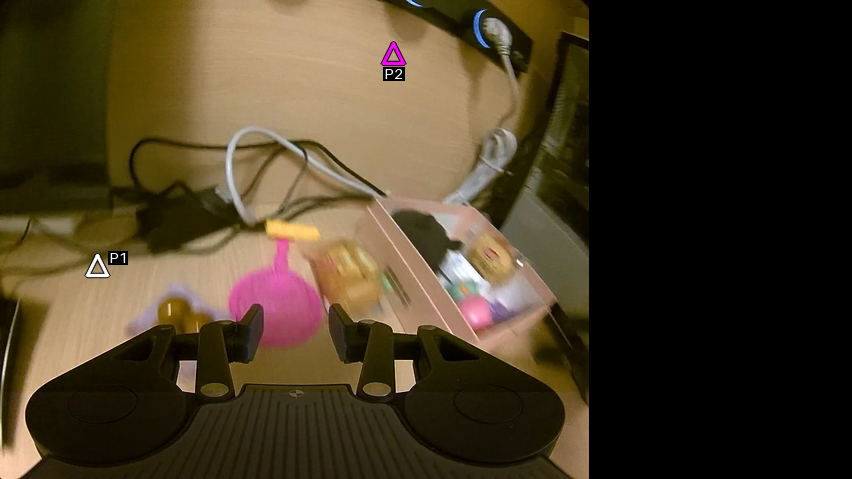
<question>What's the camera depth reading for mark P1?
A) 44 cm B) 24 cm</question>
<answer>B)</answer>
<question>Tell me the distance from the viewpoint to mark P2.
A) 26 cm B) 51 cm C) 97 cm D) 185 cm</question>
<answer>A)</answer>
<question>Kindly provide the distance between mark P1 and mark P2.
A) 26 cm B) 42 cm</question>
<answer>B)</answer>
